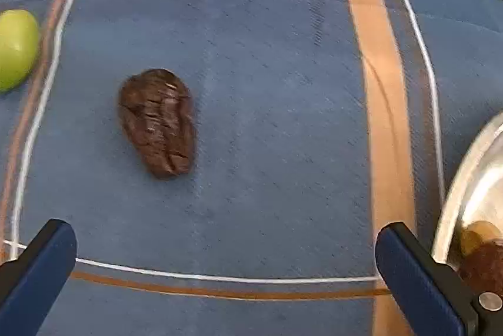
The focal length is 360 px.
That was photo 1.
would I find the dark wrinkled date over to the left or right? left
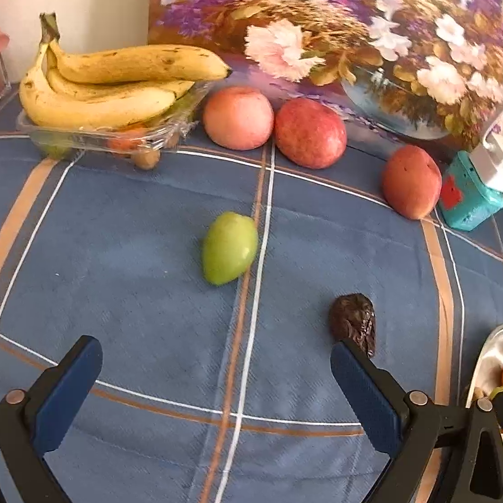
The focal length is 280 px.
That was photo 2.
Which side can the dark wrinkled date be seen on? right
